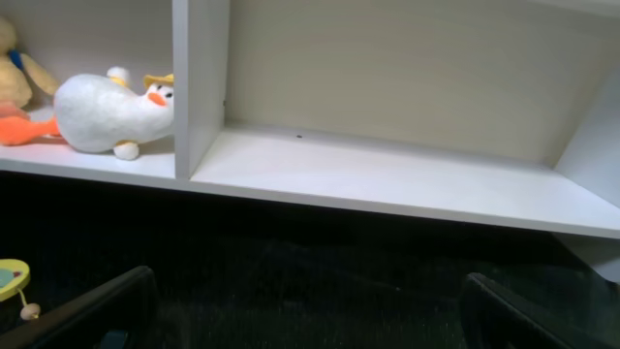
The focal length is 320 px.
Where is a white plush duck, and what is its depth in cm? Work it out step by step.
Position in the image: (108, 119)
Edge pixels: (83, 150), (92, 75)
Apparent size = sqrt((92 - 83)^2 + (150 - 75)^2) = 76 px
Physical size: about 7.8 cm
Depth = focal length * physical size / apparent size = 320 * 7.8 / 76 = 32.8 cm
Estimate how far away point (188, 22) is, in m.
0.263
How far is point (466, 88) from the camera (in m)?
0.518
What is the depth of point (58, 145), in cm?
34.3
